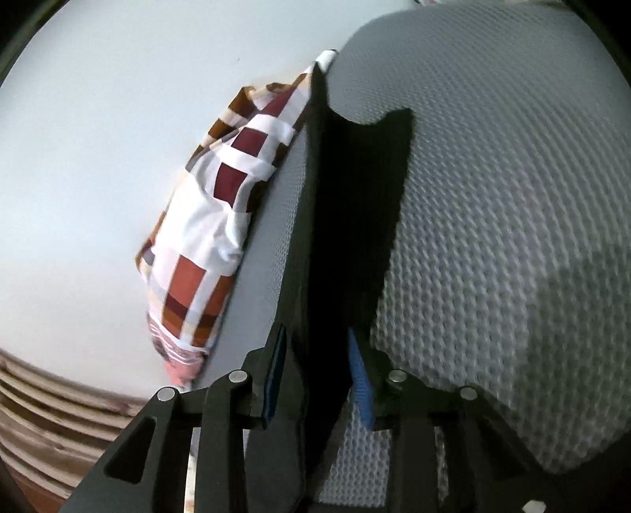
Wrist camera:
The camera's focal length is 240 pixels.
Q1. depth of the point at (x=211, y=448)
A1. 47 mm

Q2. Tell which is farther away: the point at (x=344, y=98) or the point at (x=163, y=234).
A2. the point at (x=163, y=234)

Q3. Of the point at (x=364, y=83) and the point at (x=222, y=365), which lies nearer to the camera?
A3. the point at (x=364, y=83)

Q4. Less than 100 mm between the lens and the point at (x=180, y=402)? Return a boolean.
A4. true

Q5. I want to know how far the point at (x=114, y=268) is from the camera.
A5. 458 mm

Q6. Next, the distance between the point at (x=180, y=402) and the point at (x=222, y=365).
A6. 341 mm

